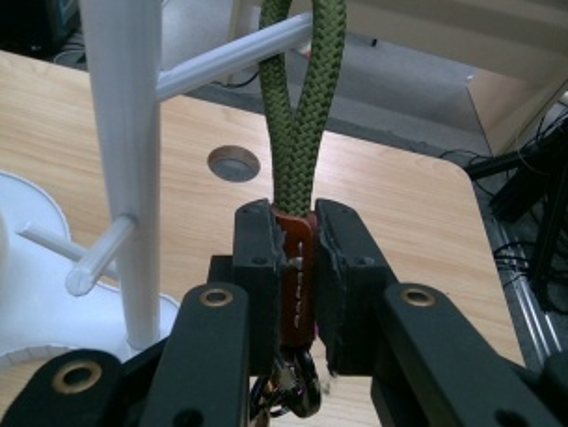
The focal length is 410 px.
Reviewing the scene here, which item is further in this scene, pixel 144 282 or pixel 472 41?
pixel 472 41

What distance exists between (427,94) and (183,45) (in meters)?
1.12

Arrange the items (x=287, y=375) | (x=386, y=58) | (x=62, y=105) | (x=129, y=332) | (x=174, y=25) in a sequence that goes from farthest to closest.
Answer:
(x=386, y=58)
(x=174, y=25)
(x=62, y=105)
(x=129, y=332)
(x=287, y=375)

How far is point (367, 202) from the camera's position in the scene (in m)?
0.39

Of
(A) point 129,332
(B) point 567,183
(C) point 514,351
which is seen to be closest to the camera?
(A) point 129,332

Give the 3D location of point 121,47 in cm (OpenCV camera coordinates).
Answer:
(-4.2, -4.3, 10.2)

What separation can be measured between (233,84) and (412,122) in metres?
0.76

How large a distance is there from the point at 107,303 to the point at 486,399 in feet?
0.81

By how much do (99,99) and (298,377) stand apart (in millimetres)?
94

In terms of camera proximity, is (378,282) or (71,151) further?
(71,151)

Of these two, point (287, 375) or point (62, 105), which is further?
point (62, 105)

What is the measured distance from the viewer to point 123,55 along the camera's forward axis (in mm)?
104

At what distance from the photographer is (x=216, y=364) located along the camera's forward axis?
0.185ft

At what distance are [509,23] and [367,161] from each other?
1.24 meters

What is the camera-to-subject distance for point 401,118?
1.72 meters

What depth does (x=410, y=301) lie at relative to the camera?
73mm

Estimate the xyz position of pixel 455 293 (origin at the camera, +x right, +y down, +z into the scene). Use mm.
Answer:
(140, 66, 342)

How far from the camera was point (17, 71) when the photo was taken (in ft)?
1.29

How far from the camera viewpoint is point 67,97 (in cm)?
38.5

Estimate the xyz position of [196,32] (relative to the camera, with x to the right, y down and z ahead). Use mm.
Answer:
(-394, -809, 1785)

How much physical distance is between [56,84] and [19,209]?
0.577 ft

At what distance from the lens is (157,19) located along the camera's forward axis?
0.10m

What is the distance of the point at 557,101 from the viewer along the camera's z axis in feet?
4.91
